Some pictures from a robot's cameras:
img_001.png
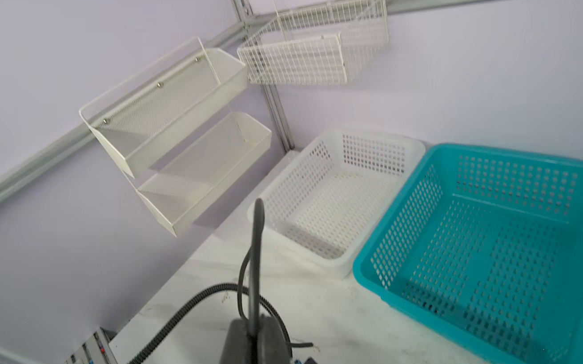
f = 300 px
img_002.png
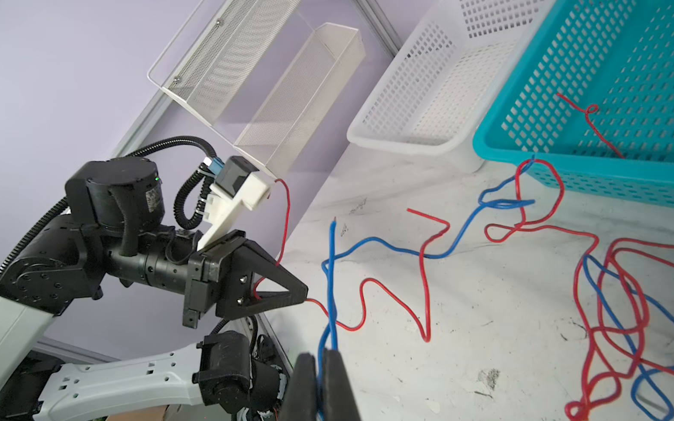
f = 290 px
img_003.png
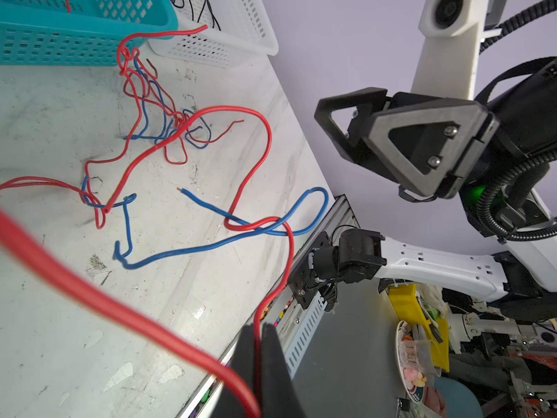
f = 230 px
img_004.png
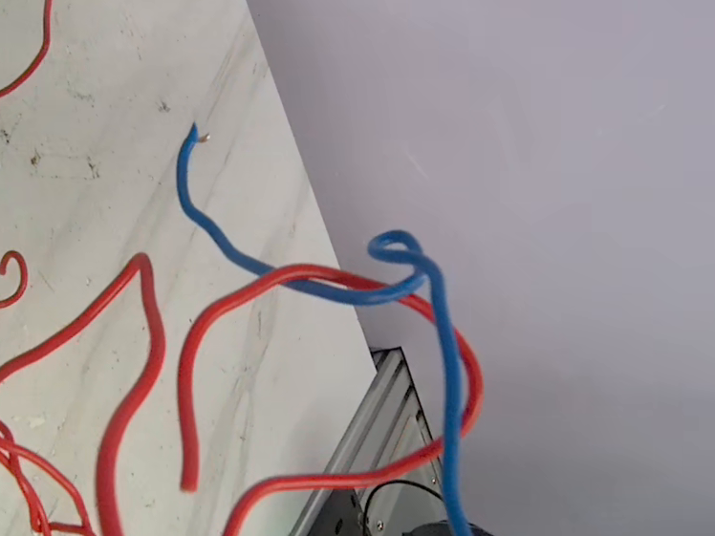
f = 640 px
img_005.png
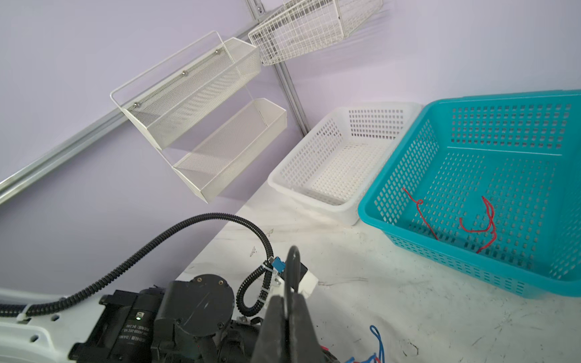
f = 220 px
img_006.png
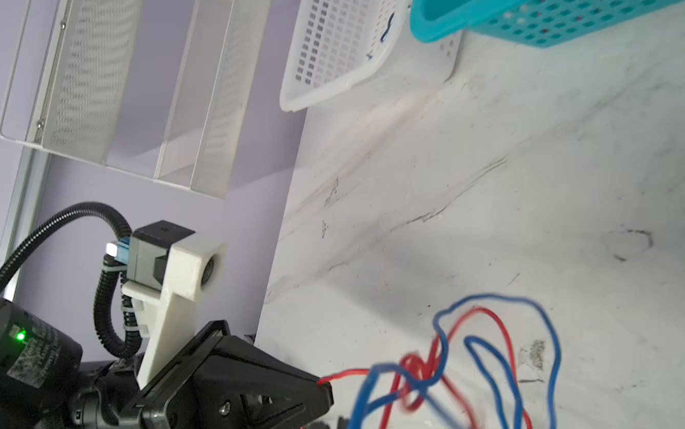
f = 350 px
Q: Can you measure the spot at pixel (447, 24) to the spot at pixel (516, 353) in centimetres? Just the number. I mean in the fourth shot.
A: 31.0
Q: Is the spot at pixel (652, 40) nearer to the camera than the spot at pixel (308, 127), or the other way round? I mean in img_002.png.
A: spot at pixel (652, 40)
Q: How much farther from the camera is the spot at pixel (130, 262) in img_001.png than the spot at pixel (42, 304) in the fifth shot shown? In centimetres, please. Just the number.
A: 48.8
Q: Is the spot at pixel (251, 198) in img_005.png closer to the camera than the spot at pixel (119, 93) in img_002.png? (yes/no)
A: no
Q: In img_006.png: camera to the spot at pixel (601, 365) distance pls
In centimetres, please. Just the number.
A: 20.6
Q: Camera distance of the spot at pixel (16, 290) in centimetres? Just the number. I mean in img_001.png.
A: 53.8
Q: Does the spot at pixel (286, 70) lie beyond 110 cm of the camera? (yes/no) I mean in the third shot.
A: no
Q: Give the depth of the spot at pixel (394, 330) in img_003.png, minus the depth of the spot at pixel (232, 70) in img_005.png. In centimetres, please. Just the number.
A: 26.1
